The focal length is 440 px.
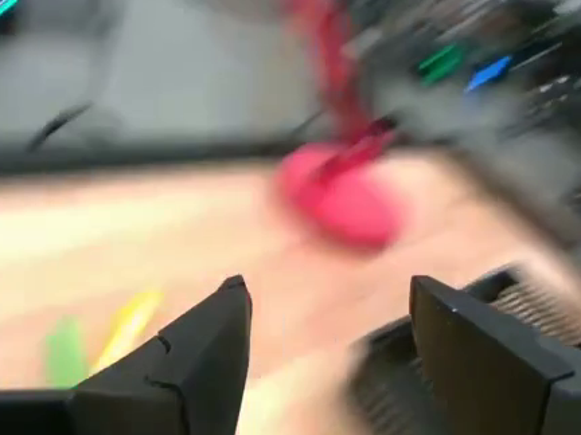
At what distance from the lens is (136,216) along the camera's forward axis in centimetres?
33.2

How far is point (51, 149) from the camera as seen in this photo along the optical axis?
0.325 meters

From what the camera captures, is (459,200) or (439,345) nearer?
(439,345)

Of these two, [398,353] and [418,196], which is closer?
[398,353]

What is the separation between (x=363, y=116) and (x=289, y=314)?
19.7 cm

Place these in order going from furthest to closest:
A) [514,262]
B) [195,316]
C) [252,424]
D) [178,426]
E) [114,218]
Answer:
[514,262]
[114,218]
[252,424]
[195,316]
[178,426]

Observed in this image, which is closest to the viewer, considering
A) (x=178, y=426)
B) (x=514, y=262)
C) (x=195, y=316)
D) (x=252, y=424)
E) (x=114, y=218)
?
(x=178, y=426)

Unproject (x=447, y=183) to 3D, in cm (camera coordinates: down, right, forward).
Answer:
(-5.2, 24.0, 66.8)

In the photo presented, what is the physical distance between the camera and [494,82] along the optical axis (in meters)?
3.850

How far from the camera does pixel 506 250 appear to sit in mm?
583

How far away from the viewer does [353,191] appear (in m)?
0.460

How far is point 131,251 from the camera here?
0.304 meters

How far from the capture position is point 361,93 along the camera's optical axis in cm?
39.0

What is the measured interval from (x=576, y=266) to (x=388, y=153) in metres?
0.324

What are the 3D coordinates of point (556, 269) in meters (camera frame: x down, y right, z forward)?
(0.072, 0.370, 0.606)

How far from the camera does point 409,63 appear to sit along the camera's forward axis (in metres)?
3.638

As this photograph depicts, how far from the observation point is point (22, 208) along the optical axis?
0.290 metres

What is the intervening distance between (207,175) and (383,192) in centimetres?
20.0

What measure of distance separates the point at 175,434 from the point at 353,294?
13.03 inches

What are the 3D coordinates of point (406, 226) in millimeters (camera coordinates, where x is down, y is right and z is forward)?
(10, 137, 514)

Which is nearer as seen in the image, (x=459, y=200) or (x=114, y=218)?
(x=114, y=218)

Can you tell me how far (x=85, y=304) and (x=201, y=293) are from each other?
76 millimetres

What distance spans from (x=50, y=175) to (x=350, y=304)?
25.6 centimetres
